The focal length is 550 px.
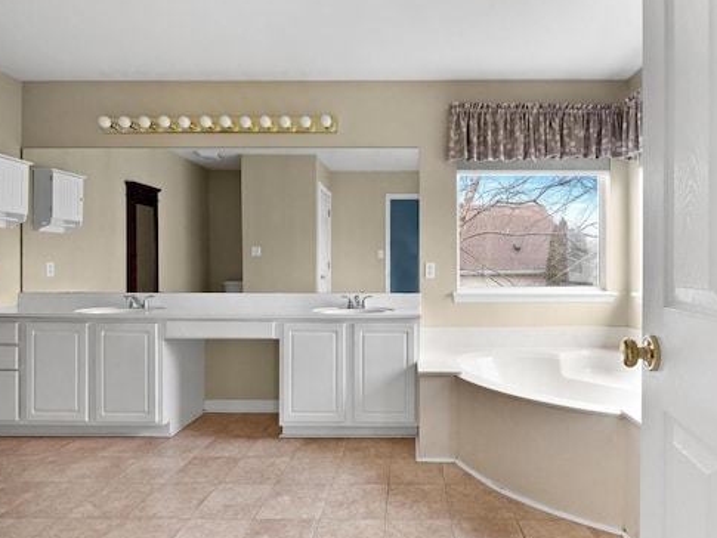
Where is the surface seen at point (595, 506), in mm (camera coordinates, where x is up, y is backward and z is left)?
(-997, -2327, -994)

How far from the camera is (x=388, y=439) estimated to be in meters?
3.48

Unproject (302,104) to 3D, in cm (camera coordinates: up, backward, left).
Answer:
(114, -384, 39)

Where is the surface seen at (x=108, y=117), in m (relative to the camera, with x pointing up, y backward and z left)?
(1.05, -3.84, 1.73)

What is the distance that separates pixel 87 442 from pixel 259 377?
117cm

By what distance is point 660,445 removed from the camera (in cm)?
93

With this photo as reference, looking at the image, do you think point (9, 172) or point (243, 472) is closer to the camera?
point (243, 472)

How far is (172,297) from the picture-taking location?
391 centimetres

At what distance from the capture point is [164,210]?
3.90 meters

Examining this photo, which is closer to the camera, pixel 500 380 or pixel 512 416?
pixel 512 416

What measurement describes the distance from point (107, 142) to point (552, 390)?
3.45 m

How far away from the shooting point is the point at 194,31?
120 inches

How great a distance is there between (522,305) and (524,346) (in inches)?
11.2

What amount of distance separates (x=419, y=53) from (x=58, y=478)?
3117mm

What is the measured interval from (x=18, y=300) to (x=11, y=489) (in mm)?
1635

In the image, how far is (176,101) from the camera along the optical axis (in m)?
3.86

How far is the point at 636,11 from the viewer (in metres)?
2.76

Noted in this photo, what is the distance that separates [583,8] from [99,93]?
314 centimetres

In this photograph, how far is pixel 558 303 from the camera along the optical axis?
384 centimetres

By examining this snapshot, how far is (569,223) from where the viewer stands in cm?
390
